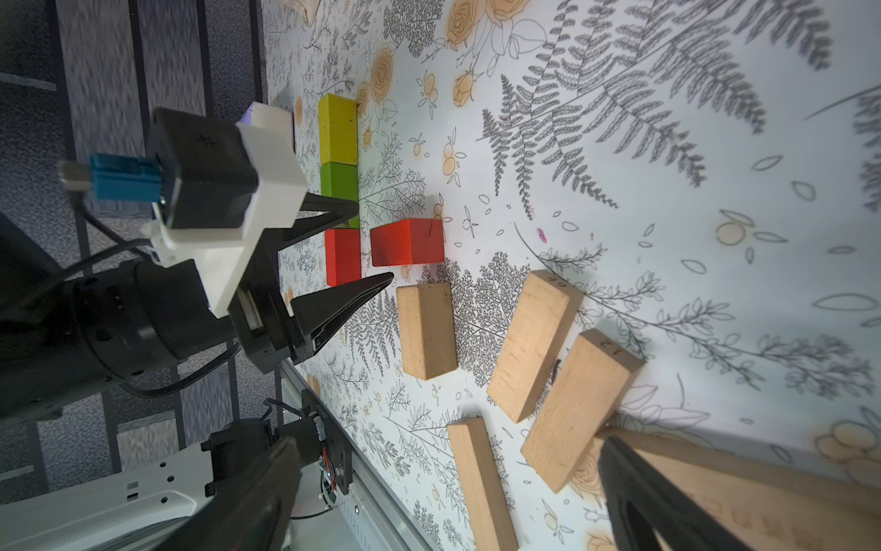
Q: Please state the horizontal and vertical adjustment that aligns the gripper's axis with the yellow block @ (337,109). Answer in millimeters. No need to be exact.
A: left 109 millimeters, up 90 millimeters
Q: Please state the horizontal and vertical adjustment that aligns the gripper's axis with the red block @ (408,242). Answer in millimeters. No need to be exact.
A: left 26 millimeters, up 15 millimeters
Q: Please state the horizontal and vertical adjustment that aligns the gripper's axis with the green block @ (337,175). Answer in millimeters. No need to be exact.
A: left 111 millimeters, up 35 millimeters
Q: Please state the horizontal and vertical adjustment that aligns the gripper's axis with the tan block @ (549,303). Answer in millimeters. No need to be exact.
A: right 48 millimeters, up 13 millimeters
Q: Robot, how far forward along the tool axis is the red block @ (408,242) from your fingertips in millimeters? No need to be exact.
A: around 133 millimeters
Q: Is the tan block @ (549,303) still farther away than 30 millimeters along the line the tool tip is pointing?
A: yes
